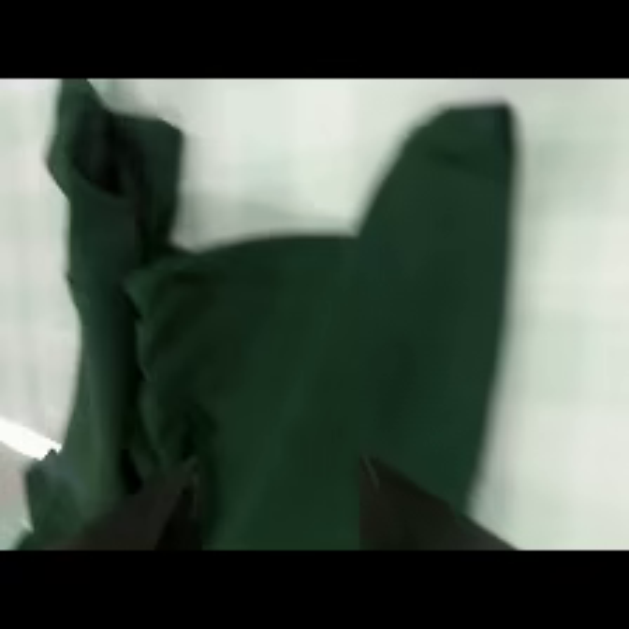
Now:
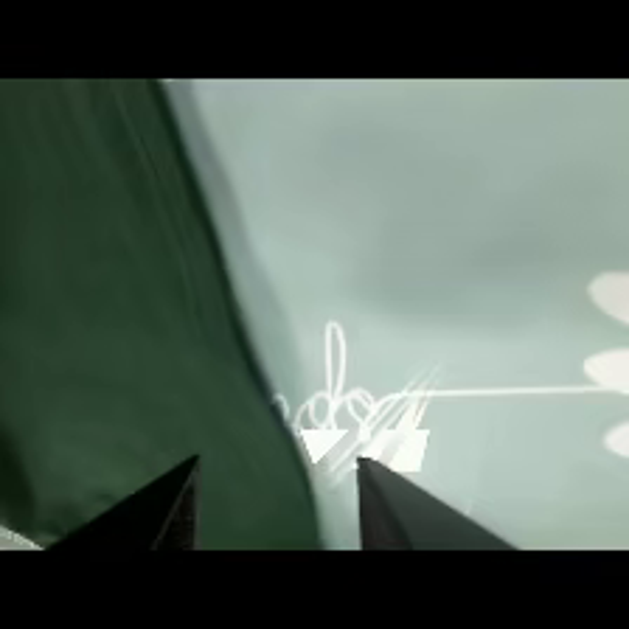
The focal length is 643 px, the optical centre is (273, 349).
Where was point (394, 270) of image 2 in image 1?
out of view
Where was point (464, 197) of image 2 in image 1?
out of view
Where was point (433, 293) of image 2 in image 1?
out of view
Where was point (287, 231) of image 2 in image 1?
out of view
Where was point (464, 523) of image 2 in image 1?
on the gripper
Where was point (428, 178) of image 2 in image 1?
out of view
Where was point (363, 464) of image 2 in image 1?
on the gripper
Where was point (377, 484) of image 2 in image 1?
on the gripper
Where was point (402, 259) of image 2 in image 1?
out of view
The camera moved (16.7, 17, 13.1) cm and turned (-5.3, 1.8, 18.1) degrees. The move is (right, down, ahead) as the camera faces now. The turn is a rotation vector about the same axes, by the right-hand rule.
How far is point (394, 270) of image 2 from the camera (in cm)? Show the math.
In image 1: out of view, so can't triangulate
Estimated depth ≈ 19.0 cm
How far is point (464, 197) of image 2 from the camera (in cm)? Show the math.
In image 1: out of view, so can't triangulate
Estimated depth ≈ 16.7 cm
